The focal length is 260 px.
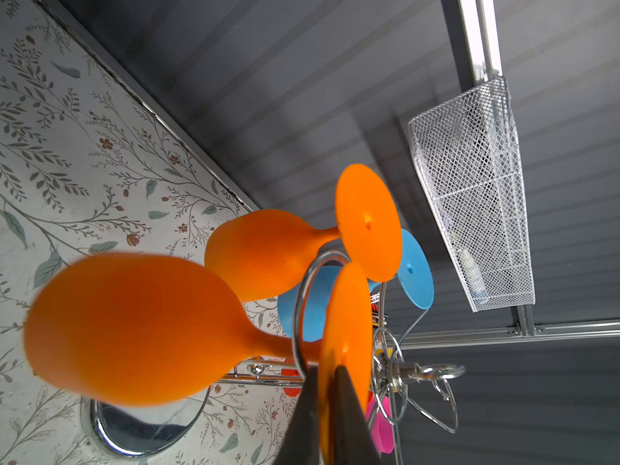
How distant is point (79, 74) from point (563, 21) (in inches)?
24.02

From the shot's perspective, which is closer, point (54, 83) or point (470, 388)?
point (54, 83)

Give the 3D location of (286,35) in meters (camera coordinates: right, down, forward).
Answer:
(-0.031, -0.253, 0.360)

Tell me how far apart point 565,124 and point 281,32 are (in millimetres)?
423

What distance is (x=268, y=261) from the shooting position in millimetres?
212

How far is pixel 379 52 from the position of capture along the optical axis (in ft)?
1.15

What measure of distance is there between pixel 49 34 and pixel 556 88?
2.179ft

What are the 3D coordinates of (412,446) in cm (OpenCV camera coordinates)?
(31.7, 61.4, 77.9)

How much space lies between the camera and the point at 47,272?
0.982 ft

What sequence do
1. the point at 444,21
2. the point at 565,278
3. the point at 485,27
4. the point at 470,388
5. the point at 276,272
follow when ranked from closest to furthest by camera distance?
the point at 276,272, the point at 485,27, the point at 444,21, the point at 565,278, the point at 470,388

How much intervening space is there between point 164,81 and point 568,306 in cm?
104.0

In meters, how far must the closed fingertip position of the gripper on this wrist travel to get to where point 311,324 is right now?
0.20

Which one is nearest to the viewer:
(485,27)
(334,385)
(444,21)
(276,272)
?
(334,385)

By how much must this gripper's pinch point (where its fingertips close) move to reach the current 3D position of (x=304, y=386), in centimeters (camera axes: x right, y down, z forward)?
(-0.7, -0.5, -1.1)

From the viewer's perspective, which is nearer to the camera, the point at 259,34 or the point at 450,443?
the point at 259,34

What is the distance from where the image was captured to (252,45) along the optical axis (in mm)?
378

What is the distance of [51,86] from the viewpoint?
13.53 inches

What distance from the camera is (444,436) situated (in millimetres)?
745

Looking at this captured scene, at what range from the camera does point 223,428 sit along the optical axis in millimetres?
408

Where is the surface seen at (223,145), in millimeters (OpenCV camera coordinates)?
(-165, -156, 517)

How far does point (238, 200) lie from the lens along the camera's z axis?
1.804 ft

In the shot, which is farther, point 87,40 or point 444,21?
point 87,40

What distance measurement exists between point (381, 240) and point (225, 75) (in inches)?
15.00

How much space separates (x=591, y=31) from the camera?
0.28 m

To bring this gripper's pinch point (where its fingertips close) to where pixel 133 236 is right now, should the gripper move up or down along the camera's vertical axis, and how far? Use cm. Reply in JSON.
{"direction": "up", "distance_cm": 4.6}

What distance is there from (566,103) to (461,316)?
2.066 ft

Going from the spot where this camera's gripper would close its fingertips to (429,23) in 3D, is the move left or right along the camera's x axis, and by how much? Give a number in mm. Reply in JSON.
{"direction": "right", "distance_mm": 144}
